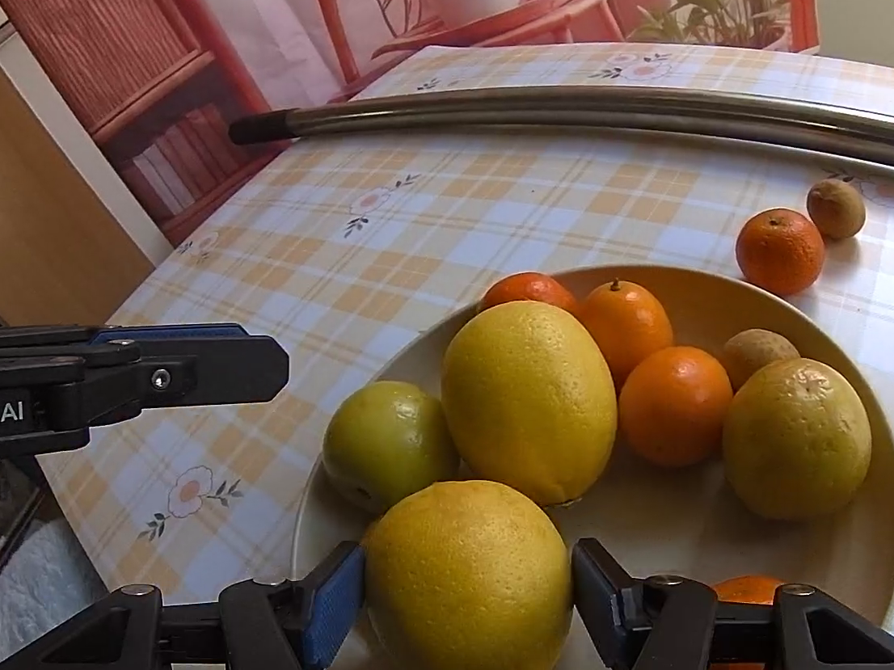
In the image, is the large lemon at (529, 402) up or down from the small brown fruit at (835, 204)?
down
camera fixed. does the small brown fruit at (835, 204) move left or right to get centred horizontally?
left
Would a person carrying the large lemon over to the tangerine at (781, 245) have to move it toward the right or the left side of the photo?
right
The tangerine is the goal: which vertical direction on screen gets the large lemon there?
up
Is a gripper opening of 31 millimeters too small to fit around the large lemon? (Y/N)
Y
